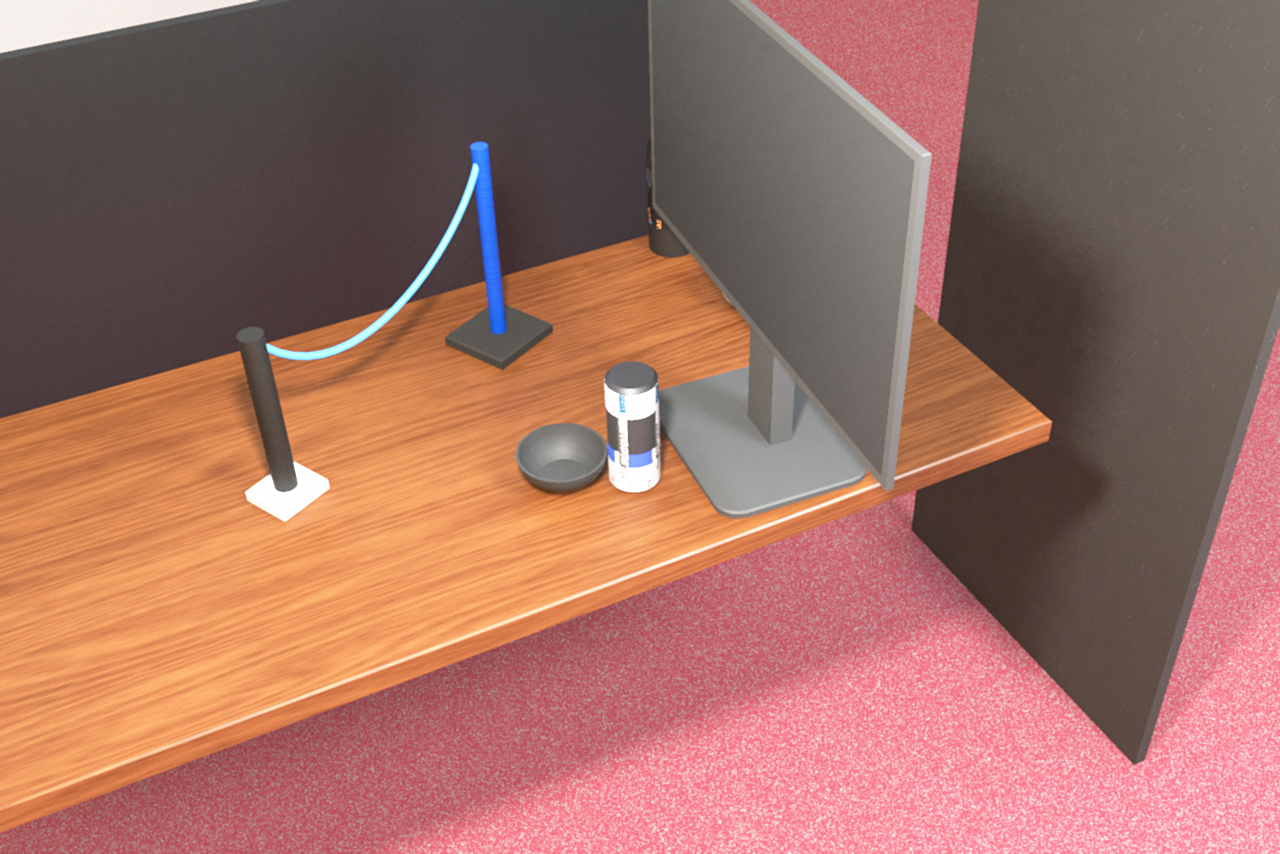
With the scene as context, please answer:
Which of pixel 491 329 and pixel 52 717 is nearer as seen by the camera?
pixel 52 717

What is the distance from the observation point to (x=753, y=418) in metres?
1.539

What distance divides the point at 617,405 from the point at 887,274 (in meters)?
0.353

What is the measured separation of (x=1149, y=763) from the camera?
6.934 feet

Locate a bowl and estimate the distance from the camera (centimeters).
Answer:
(561, 456), 151.6 centimeters

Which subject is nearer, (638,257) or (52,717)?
(52,717)

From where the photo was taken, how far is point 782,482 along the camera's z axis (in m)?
1.469

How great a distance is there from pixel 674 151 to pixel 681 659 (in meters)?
1.013

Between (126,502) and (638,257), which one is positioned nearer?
(126,502)

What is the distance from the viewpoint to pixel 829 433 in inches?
60.13

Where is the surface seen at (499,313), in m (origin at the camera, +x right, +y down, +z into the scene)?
(-0.161, -0.130, 1.658)

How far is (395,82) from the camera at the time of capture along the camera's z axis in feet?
6.182

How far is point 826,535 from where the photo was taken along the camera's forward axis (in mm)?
2504

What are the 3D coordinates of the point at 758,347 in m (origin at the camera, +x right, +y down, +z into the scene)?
(0.121, -0.081, 1.473)

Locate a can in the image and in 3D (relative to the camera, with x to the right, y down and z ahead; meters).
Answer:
(633, 426), at (-0.006, 0.000, 1.417)

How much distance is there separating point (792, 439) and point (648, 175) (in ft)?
1.417

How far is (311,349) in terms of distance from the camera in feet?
5.533

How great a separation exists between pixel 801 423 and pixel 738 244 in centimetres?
22.5

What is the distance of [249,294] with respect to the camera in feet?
6.445
